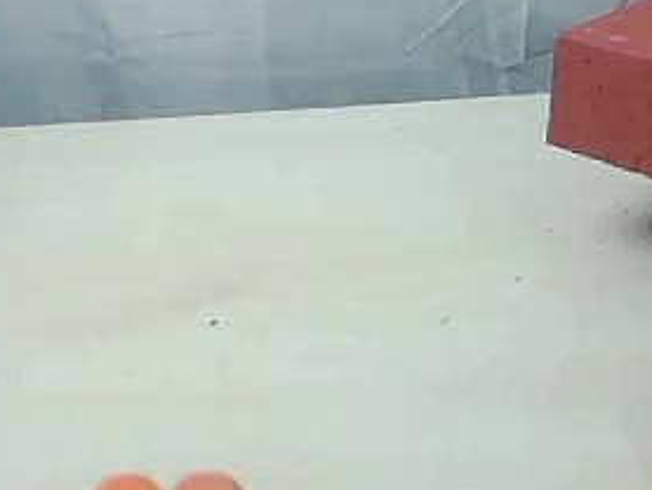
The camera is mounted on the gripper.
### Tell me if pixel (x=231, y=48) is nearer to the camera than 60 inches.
Yes

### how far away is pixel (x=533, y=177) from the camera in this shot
~24.2 inches

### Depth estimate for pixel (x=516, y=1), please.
~28.3 inches

